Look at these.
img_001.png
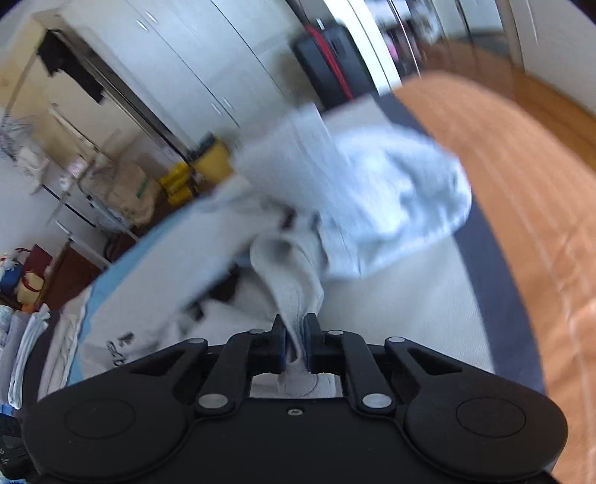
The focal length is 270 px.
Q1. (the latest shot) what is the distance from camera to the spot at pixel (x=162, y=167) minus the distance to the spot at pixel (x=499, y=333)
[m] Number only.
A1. 1.635

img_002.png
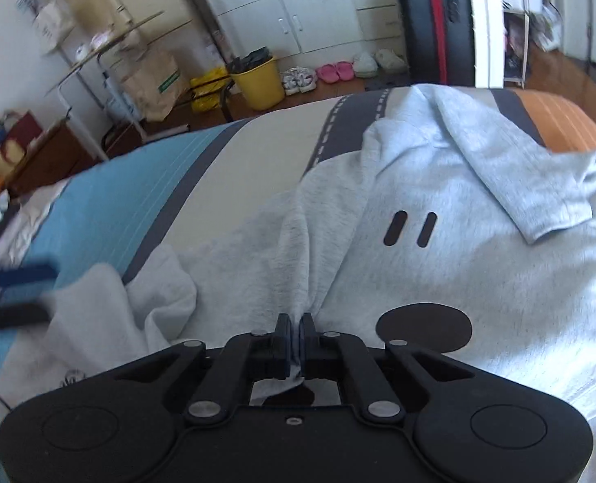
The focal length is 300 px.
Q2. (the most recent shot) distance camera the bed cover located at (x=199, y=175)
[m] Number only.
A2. 0.320

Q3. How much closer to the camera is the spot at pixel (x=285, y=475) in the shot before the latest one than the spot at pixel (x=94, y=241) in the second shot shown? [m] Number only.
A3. 0.300

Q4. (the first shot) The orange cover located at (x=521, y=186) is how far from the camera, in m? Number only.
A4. 0.156

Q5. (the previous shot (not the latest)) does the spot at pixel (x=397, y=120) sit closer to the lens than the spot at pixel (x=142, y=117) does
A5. Yes.

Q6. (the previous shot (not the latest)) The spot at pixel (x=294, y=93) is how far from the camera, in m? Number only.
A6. 1.534

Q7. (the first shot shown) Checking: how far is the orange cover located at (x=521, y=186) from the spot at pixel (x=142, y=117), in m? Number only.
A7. 1.971

